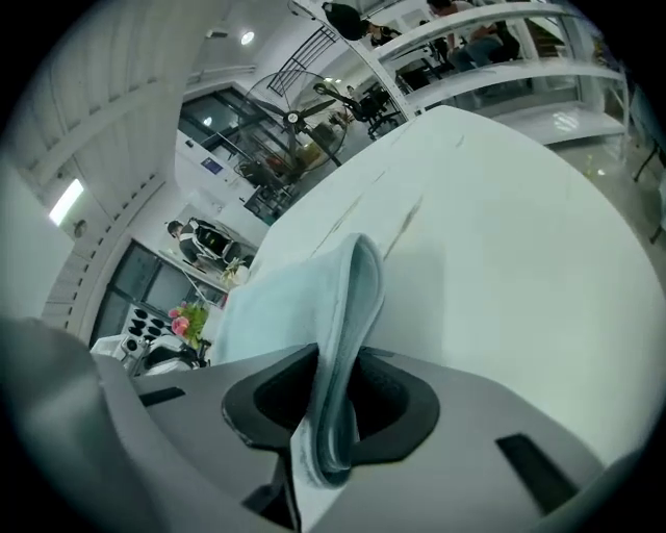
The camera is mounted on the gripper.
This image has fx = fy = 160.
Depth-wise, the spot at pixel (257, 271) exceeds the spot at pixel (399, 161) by 8 in.
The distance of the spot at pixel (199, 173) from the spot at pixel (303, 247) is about 152 in.
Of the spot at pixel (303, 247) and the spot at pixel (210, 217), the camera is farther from the spot at pixel (210, 217).
